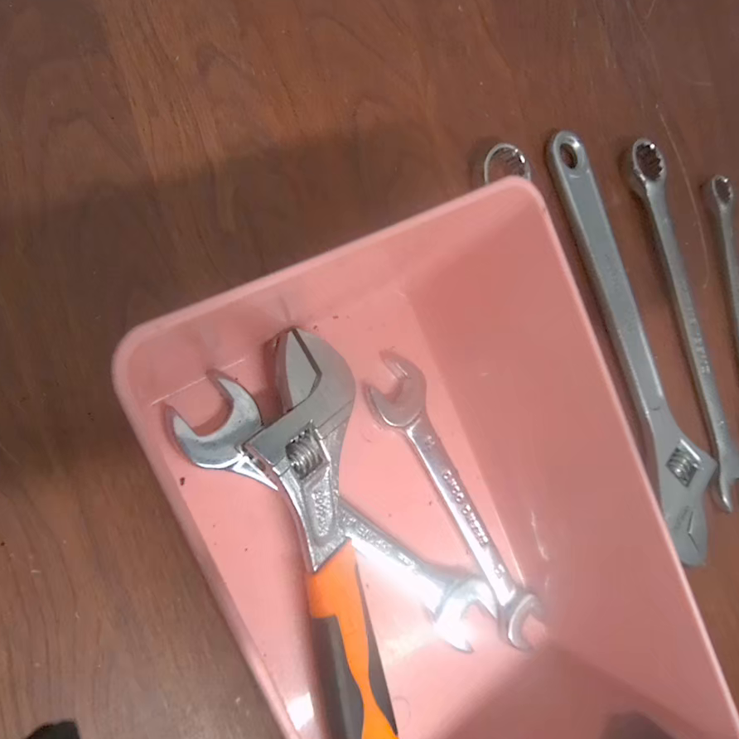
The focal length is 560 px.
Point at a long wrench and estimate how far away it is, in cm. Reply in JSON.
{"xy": [682, 466], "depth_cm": 33.9}
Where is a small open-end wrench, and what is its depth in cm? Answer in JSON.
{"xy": [649, 169], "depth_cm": 34.7}
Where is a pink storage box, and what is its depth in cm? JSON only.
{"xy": [455, 290], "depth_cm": 24.5}
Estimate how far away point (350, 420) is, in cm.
23.5
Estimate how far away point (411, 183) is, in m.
0.275
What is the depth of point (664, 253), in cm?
34.5
